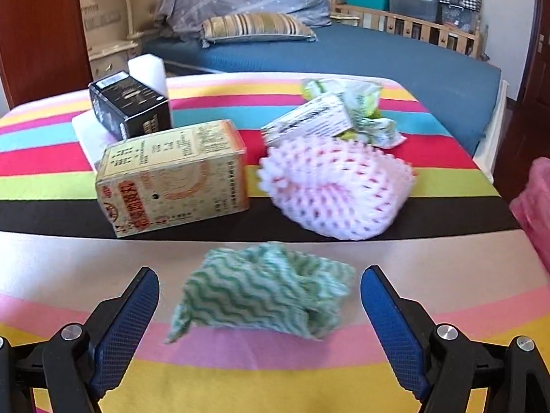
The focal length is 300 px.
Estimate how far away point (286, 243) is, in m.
0.192
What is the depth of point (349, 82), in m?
0.247
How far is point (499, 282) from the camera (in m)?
0.152
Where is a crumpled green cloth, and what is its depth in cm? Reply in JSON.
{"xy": [263, 296], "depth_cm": 13.1}
